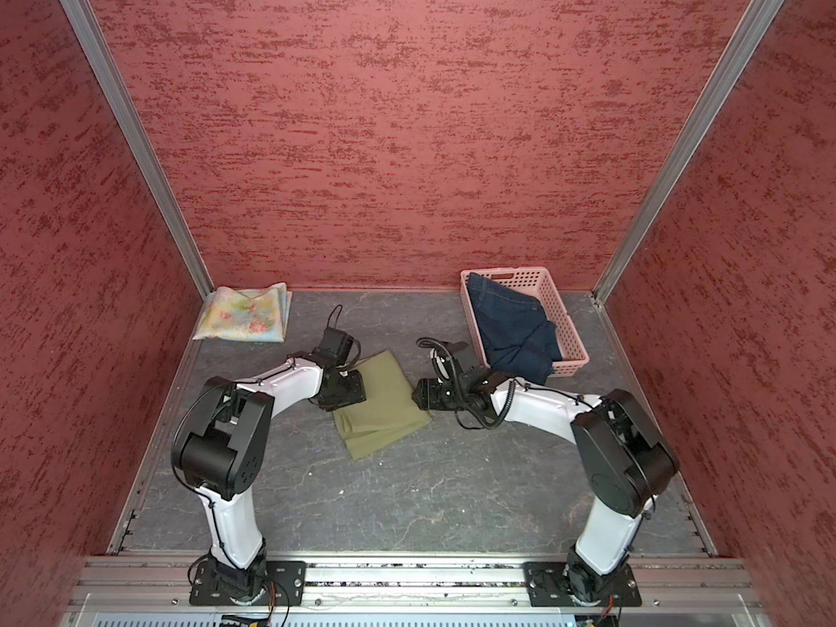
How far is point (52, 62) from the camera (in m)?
0.696
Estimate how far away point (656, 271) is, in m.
1.042
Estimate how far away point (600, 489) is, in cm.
53.1
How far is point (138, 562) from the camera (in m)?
0.785
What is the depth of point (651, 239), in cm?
106.2
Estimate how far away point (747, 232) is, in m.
0.777
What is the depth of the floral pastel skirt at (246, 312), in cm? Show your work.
Opposite edges: (201, 312), (290, 312)
Physical size ≈ 23.9 cm
Apparent size = 290 - 201 = 89 px
Focal length ≈ 410 px
Distance = focal length · physical size / apparent size = 410 · 23.9 / 89 = 110.1 cm
